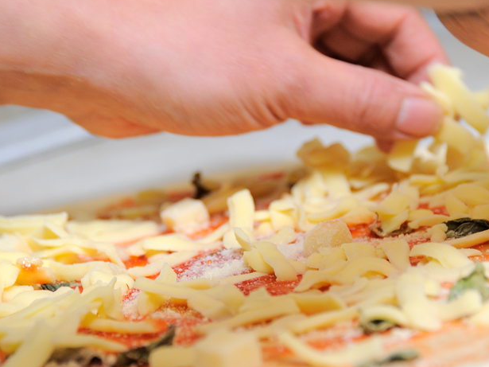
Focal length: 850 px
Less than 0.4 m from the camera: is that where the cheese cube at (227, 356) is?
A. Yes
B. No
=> A.
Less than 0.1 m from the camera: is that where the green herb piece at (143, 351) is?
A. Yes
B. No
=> B.
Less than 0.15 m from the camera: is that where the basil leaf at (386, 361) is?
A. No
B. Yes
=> A.
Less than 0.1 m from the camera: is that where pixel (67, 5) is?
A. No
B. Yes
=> A.
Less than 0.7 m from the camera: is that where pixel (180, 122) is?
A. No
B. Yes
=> B.
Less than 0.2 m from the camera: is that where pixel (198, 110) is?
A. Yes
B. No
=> B.
